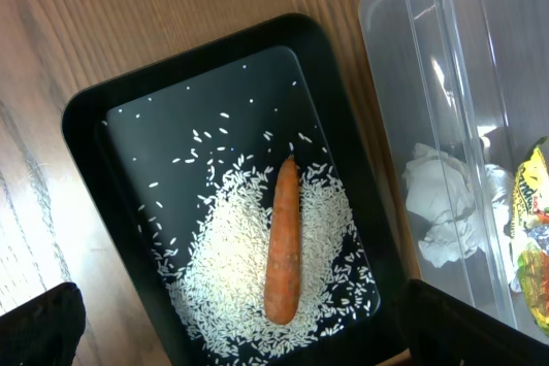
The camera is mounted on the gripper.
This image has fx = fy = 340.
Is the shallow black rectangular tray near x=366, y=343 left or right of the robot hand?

right

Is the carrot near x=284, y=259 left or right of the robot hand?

right

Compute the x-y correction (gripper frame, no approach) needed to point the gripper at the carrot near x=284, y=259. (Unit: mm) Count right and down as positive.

[36, 94]

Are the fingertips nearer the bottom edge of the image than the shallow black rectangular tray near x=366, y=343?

no

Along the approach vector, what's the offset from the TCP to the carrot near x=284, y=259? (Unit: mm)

133

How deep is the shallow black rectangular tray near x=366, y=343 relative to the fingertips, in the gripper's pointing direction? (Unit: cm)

12.7

